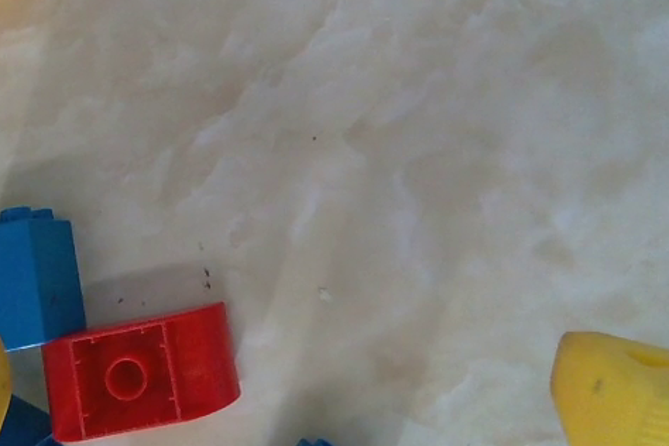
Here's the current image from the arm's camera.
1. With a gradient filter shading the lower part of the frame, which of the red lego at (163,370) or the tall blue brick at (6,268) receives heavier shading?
the red lego
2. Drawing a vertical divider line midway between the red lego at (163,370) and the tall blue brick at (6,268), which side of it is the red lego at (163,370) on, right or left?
right
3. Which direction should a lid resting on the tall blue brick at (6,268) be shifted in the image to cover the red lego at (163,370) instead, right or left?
right
